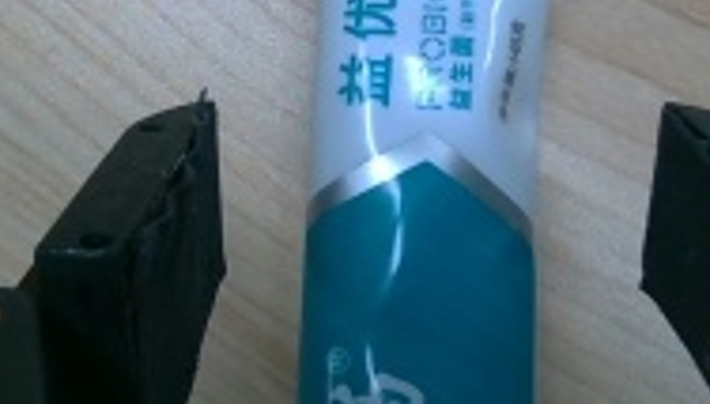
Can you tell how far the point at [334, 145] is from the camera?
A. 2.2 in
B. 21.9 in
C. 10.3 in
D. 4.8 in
D
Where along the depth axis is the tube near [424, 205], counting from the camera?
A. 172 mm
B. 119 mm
B
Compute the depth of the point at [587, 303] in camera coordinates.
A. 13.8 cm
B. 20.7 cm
A
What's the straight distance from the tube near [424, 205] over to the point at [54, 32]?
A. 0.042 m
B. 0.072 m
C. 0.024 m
B
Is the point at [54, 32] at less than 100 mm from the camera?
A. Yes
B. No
B
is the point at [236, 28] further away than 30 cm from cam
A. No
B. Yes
A
